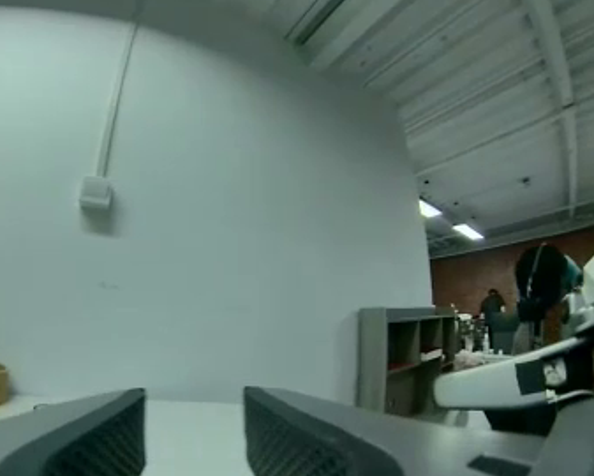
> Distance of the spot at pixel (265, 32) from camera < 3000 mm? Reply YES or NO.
YES
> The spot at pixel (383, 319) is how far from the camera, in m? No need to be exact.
Looks like 1.19 m.
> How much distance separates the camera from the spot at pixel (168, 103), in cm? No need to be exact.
The depth is 86 cm.
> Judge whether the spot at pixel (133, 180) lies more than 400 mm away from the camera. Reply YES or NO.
YES
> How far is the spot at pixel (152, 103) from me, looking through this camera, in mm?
Close to 819 mm.
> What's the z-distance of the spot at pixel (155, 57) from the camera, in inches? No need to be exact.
I'd estimate 35 in.
